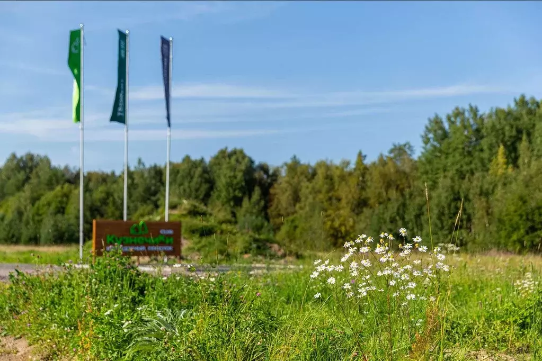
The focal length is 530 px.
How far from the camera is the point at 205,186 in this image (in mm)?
44344

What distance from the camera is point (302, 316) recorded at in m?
4.71

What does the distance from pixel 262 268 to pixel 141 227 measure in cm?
843

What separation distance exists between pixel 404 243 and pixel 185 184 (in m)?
39.9

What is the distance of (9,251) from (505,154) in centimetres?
3545

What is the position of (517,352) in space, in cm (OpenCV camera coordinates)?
(223, 156, 477)

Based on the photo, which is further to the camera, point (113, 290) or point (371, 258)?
point (113, 290)

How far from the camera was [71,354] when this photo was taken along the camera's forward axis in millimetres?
4879

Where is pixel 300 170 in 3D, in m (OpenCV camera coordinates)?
(2.60, -0.92, 46.97)

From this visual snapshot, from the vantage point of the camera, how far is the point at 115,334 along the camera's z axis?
4.37 m

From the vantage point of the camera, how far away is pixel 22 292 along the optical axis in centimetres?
674

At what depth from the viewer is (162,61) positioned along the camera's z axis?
1991 cm

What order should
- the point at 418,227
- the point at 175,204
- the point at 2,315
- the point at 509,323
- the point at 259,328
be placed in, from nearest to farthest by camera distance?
the point at 259,328 → the point at 509,323 → the point at 2,315 → the point at 175,204 → the point at 418,227

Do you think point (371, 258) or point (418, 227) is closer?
point (371, 258)

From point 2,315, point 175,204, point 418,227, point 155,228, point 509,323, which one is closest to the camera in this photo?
point 509,323

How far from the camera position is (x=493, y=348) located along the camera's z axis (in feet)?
15.9

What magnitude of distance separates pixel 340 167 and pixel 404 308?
40248 mm

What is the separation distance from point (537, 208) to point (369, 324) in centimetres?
2841

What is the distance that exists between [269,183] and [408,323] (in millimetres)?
45153

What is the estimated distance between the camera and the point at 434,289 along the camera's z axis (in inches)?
175

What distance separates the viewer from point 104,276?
6000mm

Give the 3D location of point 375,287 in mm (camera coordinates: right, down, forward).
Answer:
(803, 817, 4031)

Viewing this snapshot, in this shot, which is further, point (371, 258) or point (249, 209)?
point (249, 209)
